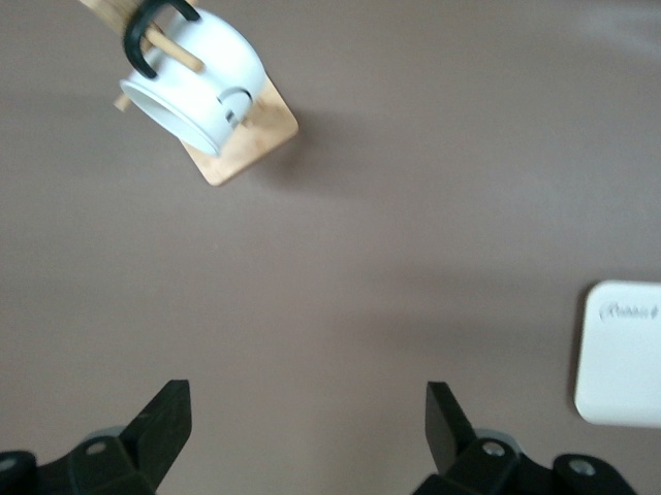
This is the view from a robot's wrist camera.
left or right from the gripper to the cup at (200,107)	left
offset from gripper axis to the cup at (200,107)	left 10 cm, up 16 cm
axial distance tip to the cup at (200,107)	17 cm
